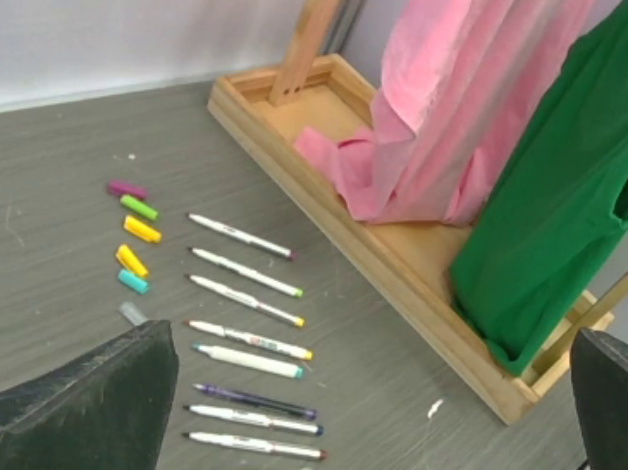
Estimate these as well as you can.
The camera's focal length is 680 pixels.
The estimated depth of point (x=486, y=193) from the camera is 90.6 cm.
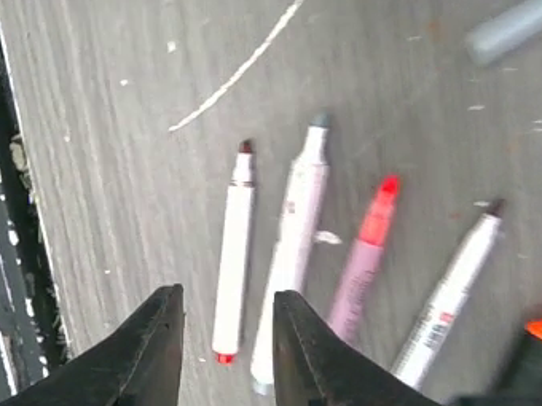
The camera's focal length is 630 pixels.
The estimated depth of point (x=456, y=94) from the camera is 22.7 cm.
